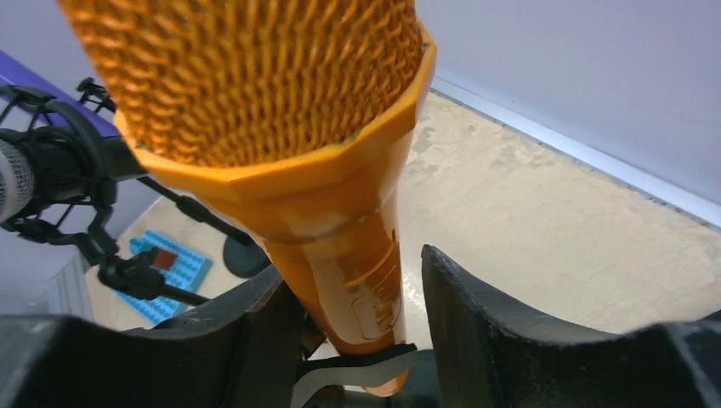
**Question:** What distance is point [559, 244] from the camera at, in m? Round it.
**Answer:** approximately 0.41 metres

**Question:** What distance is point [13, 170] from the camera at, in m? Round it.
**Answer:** approximately 0.19 metres

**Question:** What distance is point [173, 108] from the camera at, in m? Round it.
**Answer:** approximately 0.05 metres

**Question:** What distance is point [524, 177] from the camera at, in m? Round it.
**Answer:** approximately 0.46 metres

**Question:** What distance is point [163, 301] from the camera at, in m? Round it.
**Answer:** approximately 0.60 metres

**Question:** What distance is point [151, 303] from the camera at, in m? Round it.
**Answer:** approximately 0.61 metres

